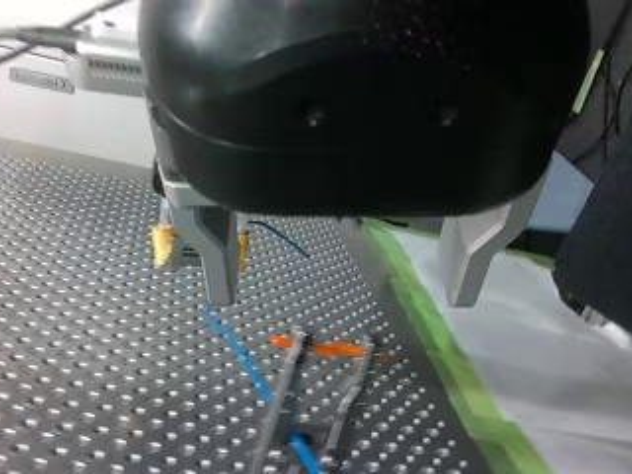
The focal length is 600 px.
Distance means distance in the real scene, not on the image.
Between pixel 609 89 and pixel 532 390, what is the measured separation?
0.852 m

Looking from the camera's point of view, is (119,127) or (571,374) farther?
(119,127)

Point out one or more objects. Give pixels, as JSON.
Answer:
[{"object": "grey box", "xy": [85, 66]}]

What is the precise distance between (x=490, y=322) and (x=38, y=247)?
466 mm

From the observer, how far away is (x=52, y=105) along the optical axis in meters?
1.163

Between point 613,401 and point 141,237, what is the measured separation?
48.6 cm

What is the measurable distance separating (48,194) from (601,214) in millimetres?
717

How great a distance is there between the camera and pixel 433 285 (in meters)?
0.702

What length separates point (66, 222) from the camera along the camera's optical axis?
0.584 meters

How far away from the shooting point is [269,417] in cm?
40.1

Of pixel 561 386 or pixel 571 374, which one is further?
pixel 571 374

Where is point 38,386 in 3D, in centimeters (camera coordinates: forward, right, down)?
(36.7, -17.2, 9.3)

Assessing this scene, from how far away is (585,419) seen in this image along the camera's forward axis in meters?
0.525

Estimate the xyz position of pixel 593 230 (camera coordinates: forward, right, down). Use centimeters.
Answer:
(85.9, 39.0, -0.9)

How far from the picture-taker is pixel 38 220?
1.872 feet

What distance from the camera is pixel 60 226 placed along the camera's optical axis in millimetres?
572

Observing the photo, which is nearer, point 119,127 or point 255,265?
point 255,265

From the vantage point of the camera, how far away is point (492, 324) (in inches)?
26.04
